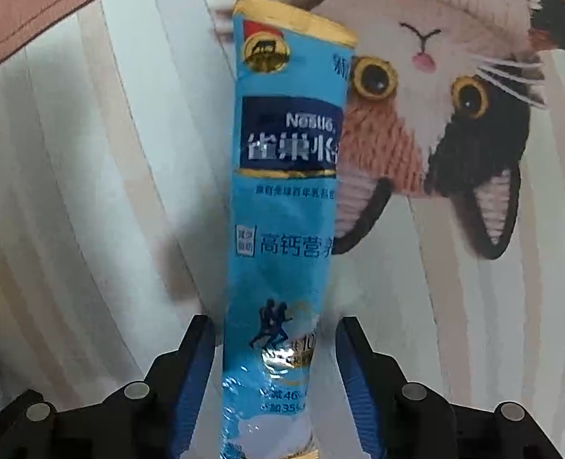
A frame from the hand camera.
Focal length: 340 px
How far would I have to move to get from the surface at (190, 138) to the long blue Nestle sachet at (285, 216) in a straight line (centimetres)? 3.4 centimetres
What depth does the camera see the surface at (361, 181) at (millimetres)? 94 millimetres
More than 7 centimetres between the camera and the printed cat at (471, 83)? yes
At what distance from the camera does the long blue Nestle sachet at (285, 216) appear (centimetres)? 8.1 centimetres
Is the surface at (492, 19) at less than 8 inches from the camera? yes
